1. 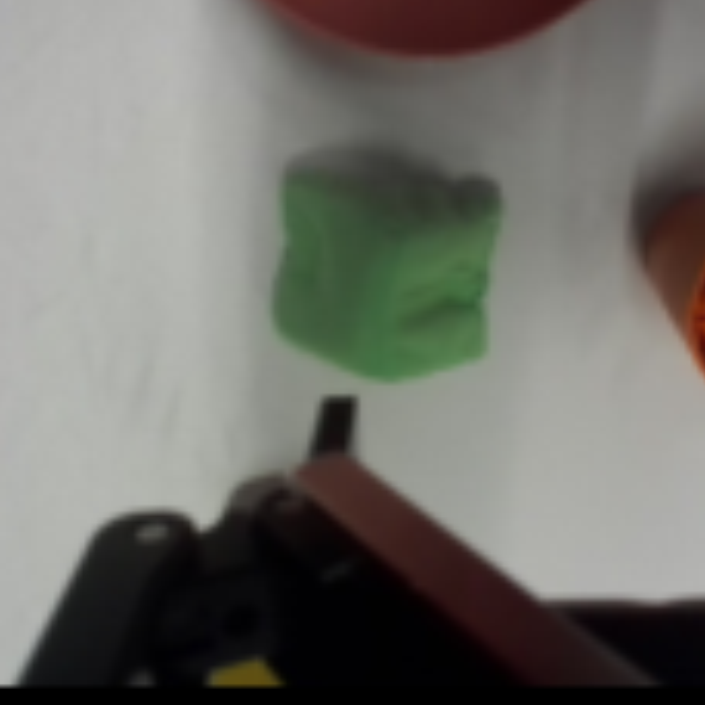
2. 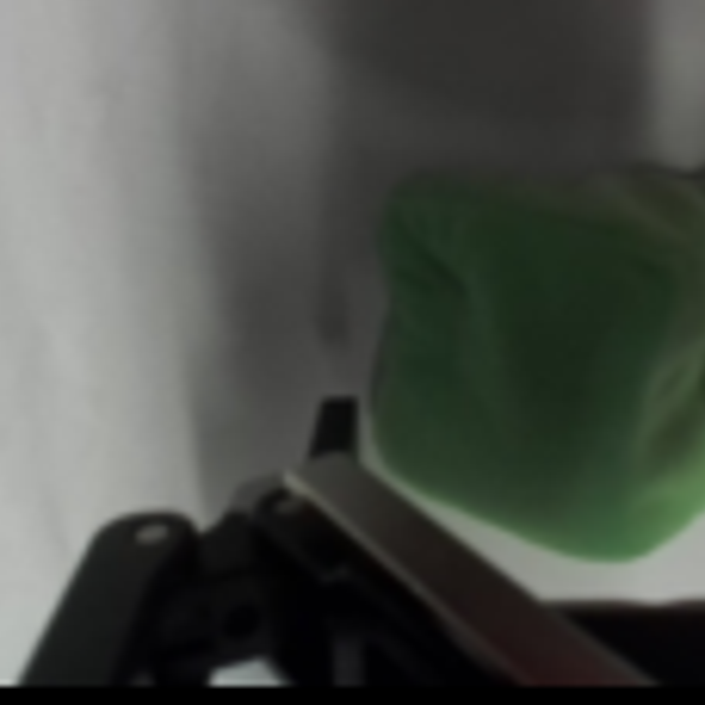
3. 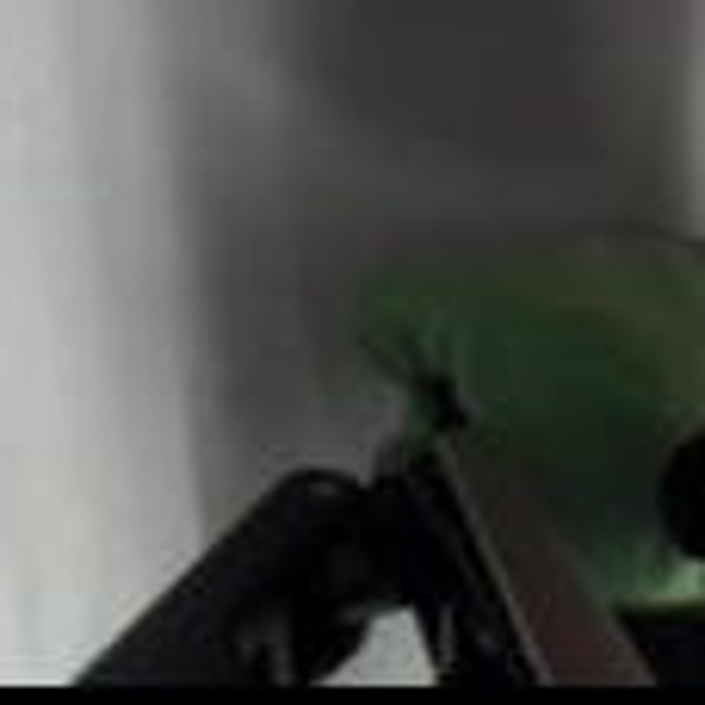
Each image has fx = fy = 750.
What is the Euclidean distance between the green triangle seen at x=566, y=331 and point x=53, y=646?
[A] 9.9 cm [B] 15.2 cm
B
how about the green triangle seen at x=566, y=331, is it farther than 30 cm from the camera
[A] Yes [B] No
B
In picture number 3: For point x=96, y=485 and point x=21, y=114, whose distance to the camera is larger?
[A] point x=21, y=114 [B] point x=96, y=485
B
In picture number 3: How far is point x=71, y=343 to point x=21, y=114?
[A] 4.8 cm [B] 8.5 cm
A
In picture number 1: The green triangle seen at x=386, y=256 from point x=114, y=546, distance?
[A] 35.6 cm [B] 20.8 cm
B
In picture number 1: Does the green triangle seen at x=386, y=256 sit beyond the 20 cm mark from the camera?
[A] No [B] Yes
B
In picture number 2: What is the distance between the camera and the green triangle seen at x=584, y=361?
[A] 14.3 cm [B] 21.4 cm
A
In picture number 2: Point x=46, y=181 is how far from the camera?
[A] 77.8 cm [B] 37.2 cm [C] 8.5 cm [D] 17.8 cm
D
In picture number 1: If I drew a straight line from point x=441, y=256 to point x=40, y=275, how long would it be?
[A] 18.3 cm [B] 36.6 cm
A
